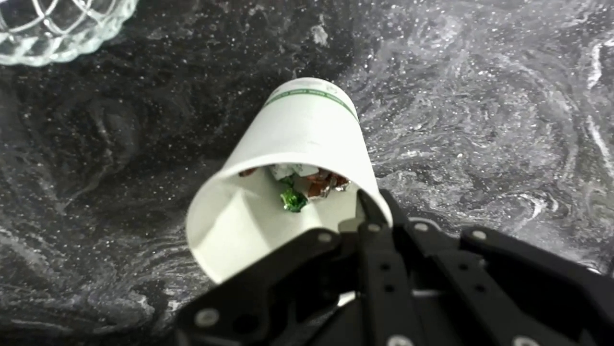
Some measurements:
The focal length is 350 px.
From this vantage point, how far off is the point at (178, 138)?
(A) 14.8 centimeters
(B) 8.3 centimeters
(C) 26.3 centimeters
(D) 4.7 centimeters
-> C
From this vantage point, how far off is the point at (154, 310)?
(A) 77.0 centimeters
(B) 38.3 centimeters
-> B
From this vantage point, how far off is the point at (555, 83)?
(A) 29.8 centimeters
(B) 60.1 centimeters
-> A
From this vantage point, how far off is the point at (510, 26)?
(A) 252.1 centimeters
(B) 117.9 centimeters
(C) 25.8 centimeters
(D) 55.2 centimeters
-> C
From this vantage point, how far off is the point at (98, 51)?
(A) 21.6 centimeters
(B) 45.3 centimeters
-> A
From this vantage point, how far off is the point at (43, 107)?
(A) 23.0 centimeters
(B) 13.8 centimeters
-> A
